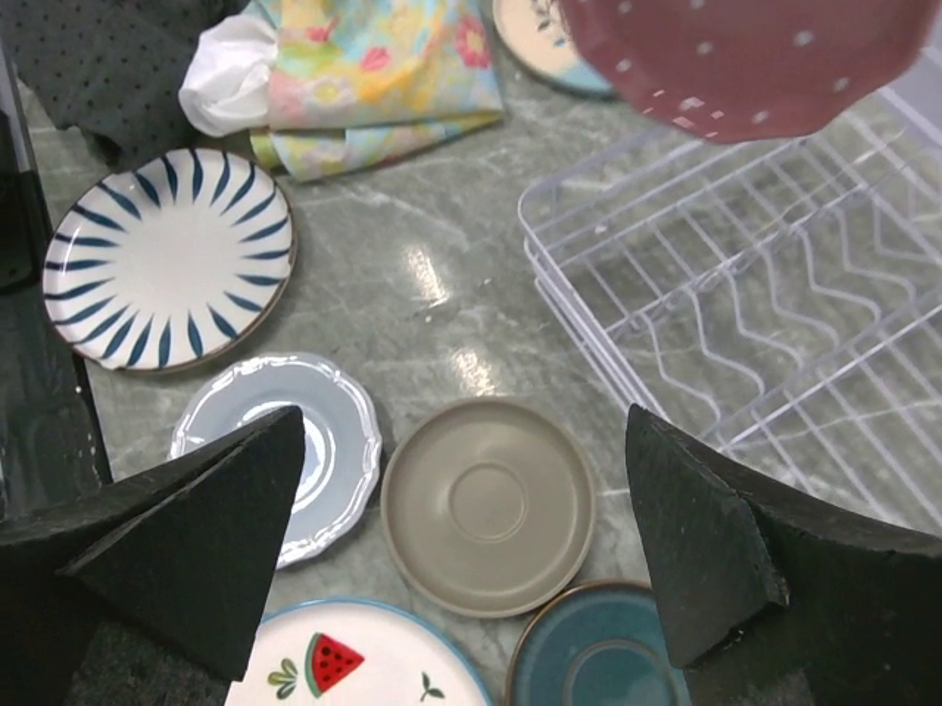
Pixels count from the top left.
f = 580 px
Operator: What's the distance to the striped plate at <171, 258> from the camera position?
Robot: 467 mm
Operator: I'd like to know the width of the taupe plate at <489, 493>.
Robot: 140 mm
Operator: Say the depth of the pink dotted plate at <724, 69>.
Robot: 310 mm
